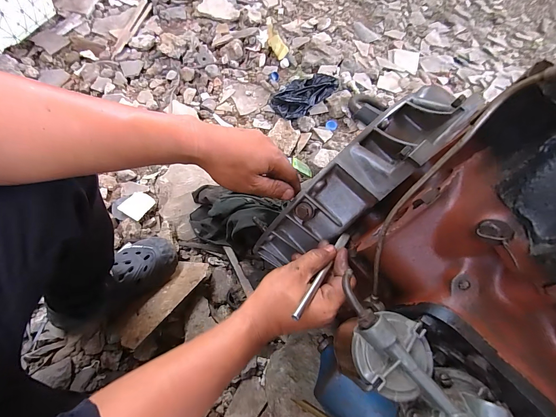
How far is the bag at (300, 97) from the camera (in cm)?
87.1
